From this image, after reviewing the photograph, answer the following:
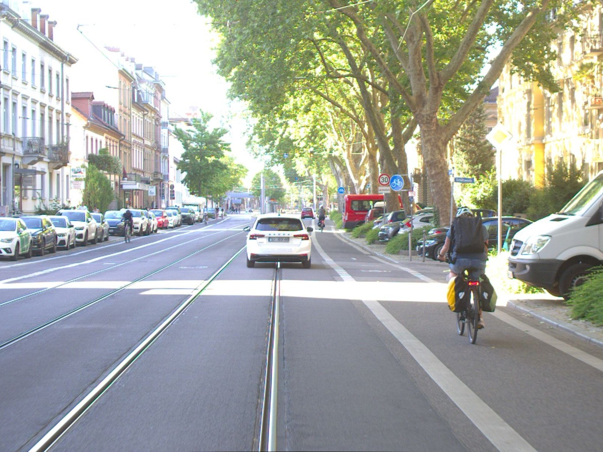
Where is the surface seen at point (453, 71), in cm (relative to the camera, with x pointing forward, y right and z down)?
(4729, 557, -560)

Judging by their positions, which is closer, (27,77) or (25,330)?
(25,330)

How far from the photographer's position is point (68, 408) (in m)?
10.1

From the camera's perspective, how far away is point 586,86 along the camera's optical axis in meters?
73.5

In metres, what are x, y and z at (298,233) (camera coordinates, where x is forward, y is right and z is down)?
(33.26, -0.08, 0.19)

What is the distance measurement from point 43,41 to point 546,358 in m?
68.8

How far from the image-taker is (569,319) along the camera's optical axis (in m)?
18.9

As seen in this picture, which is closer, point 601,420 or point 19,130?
point 601,420

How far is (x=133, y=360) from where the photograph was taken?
43.2 ft

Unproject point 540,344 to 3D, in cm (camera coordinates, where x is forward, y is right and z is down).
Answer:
(1596, 295, 145)

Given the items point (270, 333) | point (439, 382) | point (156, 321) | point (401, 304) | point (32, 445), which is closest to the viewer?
point (32, 445)

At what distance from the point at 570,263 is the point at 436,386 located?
890 cm

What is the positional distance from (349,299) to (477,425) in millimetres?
12880

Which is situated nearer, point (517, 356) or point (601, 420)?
point (601, 420)

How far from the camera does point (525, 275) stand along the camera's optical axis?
20.8 m

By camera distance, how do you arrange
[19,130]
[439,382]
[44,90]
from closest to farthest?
1. [439,382]
2. [19,130]
3. [44,90]

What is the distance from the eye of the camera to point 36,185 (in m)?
77.9

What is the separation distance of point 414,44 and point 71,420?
4458cm

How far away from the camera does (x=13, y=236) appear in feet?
142

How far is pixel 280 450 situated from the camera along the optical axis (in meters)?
8.31

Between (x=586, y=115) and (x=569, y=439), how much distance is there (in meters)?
67.8

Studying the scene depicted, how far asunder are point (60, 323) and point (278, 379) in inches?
256

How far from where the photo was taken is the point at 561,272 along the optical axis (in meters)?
20.2
